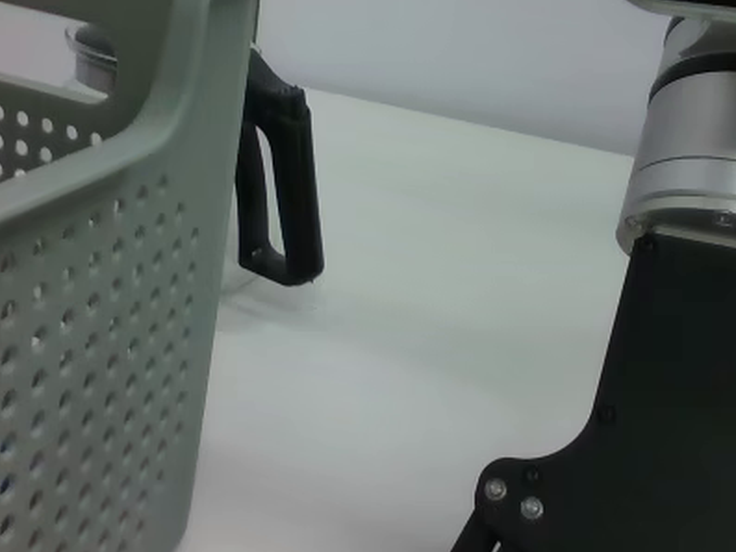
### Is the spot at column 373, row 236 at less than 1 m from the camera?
Yes

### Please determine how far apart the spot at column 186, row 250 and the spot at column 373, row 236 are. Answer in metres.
0.343 m

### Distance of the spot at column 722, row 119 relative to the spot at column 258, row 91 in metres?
0.236 m

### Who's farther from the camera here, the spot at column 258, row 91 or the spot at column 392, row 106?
The spot at column 392, row 106

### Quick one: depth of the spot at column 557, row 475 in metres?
0.277 m

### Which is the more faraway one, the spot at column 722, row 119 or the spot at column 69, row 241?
The spot at column 722, row 119

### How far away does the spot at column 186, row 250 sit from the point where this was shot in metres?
0.295 m

